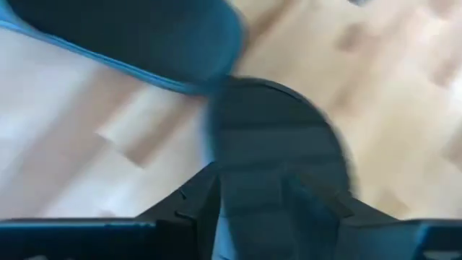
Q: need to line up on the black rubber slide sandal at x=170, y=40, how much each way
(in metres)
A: left 0.062 meters and up 0.060 meters
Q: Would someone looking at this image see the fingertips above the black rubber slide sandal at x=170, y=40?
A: no
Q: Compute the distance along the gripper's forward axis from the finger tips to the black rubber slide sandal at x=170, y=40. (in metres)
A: 0.113 meters
